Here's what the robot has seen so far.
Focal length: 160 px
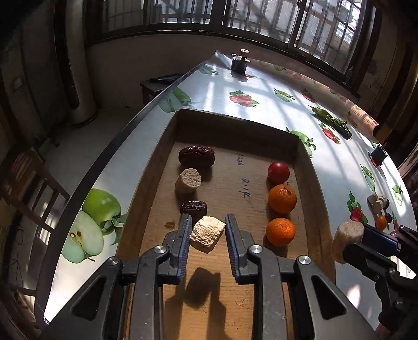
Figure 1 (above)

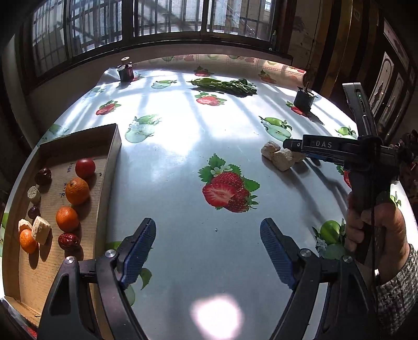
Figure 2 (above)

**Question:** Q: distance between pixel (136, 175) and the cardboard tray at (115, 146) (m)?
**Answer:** Around 0.057 m.

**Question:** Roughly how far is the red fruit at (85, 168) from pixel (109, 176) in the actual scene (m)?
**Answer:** Around 0.045 m.

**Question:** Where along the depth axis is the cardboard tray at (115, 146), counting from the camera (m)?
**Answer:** Around 0.203 m.

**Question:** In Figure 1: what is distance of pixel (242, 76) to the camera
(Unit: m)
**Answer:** Around 0.476 m.

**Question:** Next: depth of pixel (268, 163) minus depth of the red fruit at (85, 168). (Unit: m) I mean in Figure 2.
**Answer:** Around 0.060 m.

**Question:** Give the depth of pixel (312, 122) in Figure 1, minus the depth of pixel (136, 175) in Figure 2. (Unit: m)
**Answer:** 0.151 m.

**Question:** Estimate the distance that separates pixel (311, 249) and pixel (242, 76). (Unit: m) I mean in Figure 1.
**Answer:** Around 0.544 m.

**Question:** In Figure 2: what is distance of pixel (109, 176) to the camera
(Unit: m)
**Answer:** Around 0.177 m.

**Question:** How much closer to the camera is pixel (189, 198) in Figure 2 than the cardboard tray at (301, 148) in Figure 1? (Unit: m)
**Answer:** 0.035 m.

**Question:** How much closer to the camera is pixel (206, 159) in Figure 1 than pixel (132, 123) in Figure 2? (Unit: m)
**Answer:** 0.091 m.

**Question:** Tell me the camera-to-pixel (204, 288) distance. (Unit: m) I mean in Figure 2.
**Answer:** Around 0.124 m.

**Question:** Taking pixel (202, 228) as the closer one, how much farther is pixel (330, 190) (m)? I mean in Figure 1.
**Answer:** Around 0.116 m.

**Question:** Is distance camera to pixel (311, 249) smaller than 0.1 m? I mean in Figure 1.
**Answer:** No.

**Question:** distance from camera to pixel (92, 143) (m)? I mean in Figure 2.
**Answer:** Around 0.221 m.

